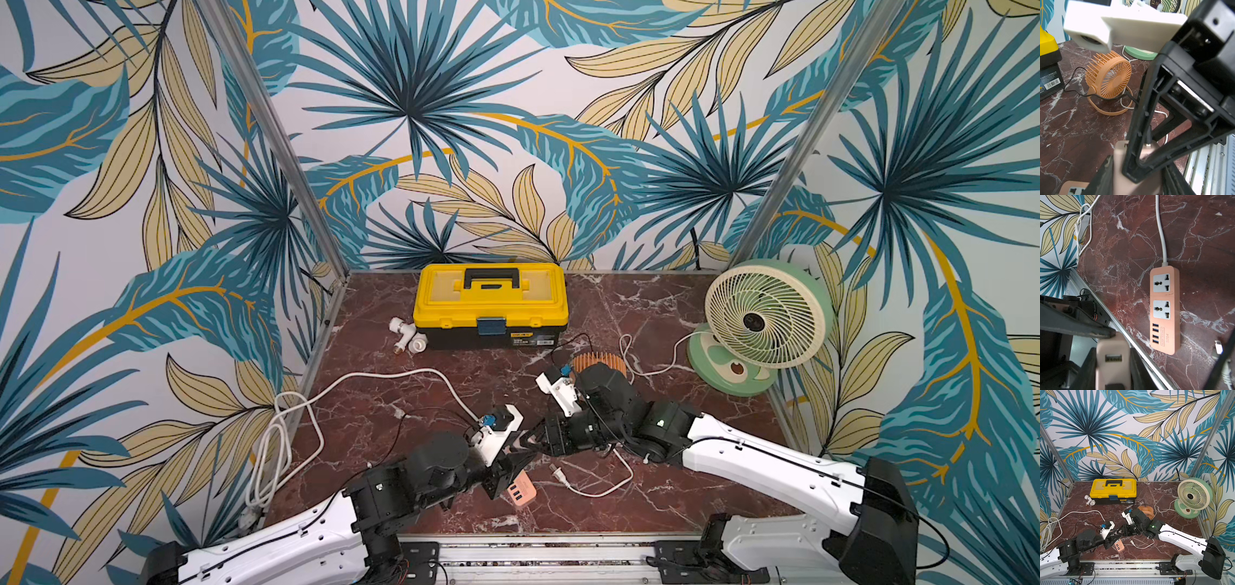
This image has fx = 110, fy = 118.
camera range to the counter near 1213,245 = 9 in
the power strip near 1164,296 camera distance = 9 in
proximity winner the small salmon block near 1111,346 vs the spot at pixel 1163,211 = The small salmon block near 1111,346
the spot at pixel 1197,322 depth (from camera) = 9 in
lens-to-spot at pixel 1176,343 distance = 9 in
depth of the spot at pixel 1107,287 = 15 in
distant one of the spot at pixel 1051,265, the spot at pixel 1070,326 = The spot at pixel 1051,265
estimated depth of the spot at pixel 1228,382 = 8 in
